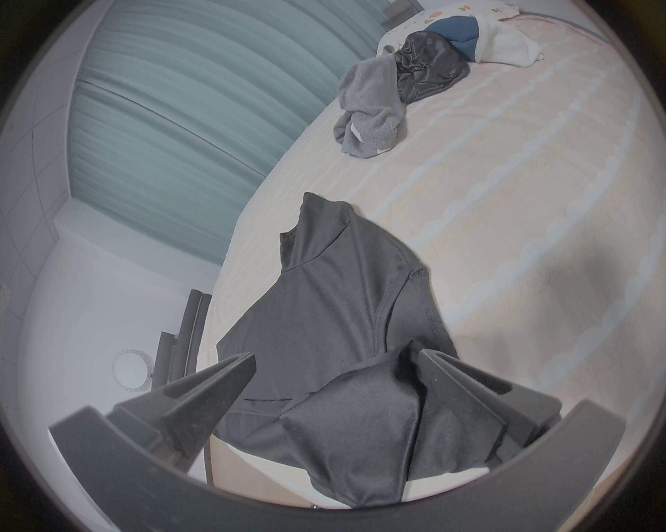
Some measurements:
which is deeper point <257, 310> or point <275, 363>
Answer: point <257, 310>
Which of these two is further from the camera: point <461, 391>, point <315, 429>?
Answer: point <315, 429>
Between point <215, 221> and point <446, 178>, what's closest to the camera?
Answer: point <446, 178>
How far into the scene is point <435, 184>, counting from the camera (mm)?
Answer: 173 millimeters
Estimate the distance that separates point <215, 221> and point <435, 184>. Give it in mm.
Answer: 2199 millimeters
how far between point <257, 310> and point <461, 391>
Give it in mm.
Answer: 387 millimeters
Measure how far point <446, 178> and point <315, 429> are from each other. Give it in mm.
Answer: 305 millimeters
